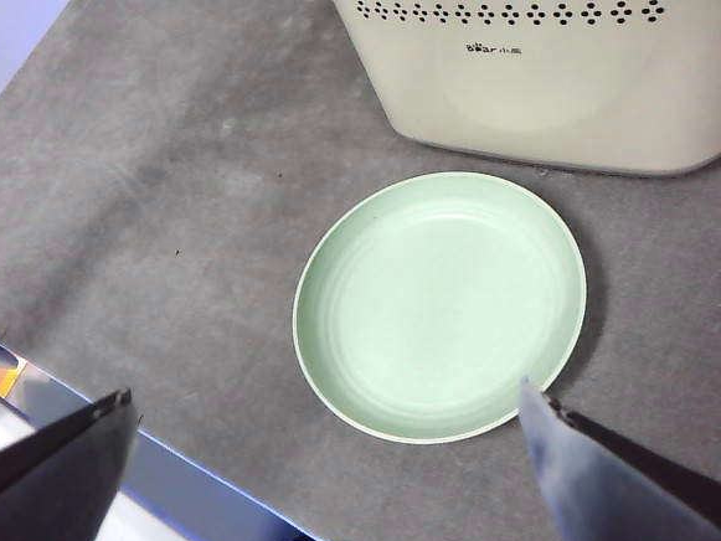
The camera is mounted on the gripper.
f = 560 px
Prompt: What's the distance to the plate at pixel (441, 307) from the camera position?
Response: The camera sees the plate at pixel (441, 307) at a depth of 15.2 inches.

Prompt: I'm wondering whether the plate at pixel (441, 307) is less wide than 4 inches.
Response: No.

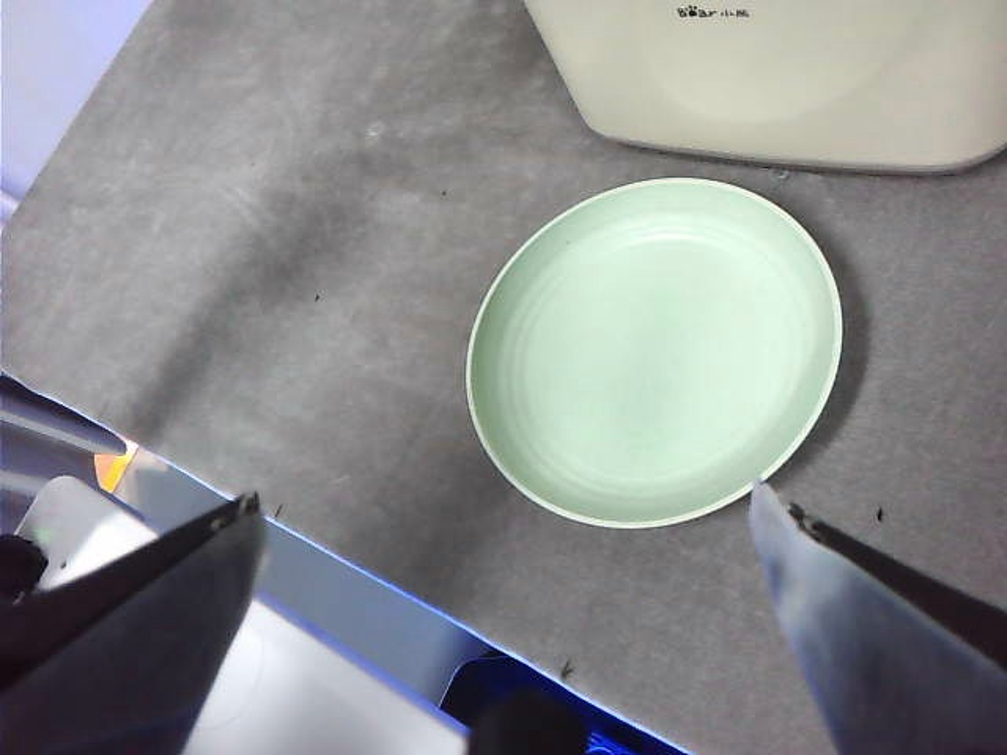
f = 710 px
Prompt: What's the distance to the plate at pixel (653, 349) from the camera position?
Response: The camera sees the plate at pixel (653, 349) at a depth of 15.1 inches.

